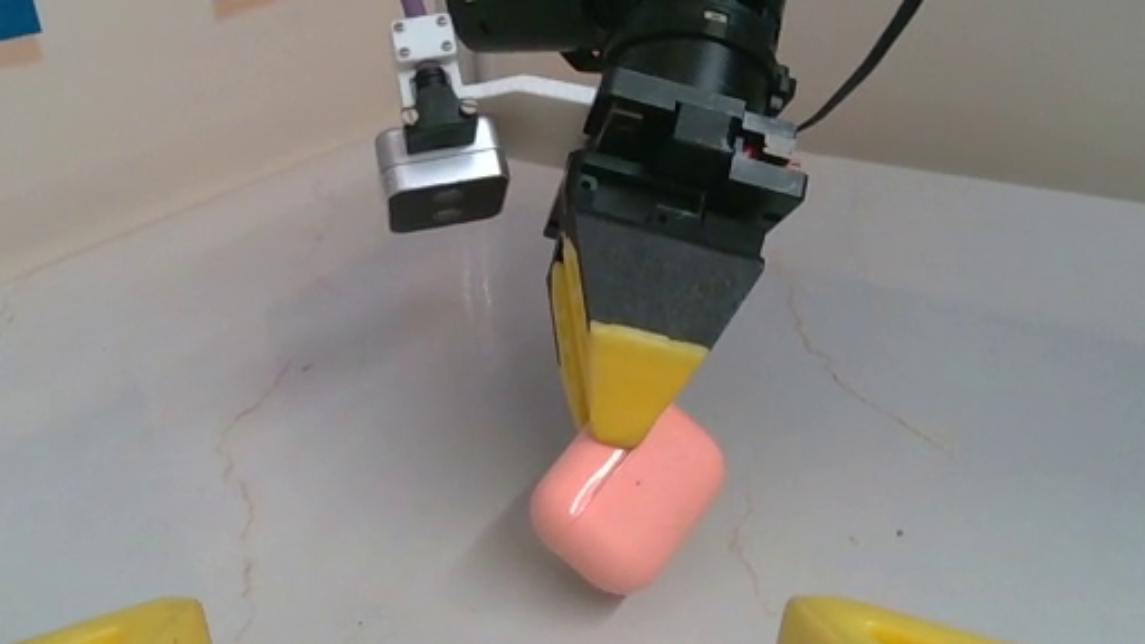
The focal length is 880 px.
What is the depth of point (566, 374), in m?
0.30
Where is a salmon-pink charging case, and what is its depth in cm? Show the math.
Position in the image: (616, 508)
Edges: (570, 564), (688, 415)
Apparent span = √((688 - 570)² + (564 - 415)²) = 190 px
Actual span ≈ 5.9 cm
Depth = focal length · actual span / apparent span = 880 · 5.9 / 190 = 27.3 cm
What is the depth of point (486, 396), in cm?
38.6
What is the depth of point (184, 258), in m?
0.54
